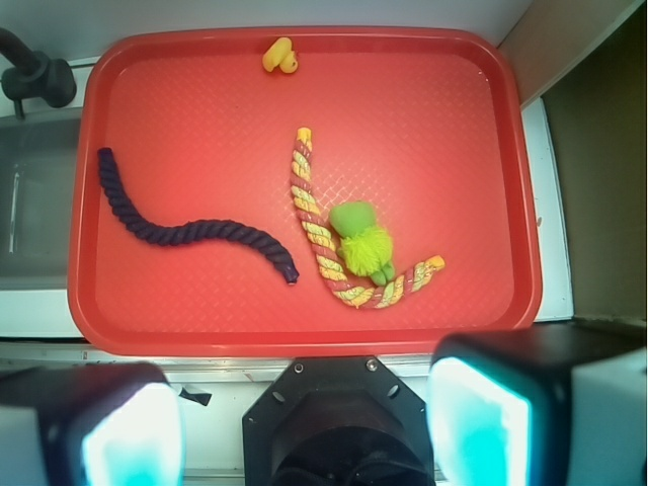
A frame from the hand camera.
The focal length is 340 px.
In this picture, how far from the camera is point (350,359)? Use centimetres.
Approximately 26.2 centimetres
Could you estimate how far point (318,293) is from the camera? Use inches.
Approximately 11.1 inches
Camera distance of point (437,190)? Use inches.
Approximately 11.5 inches
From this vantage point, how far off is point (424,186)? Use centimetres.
Approximately 29.2 centimetres
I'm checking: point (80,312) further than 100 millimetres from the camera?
Yes
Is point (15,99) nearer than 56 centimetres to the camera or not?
Yes
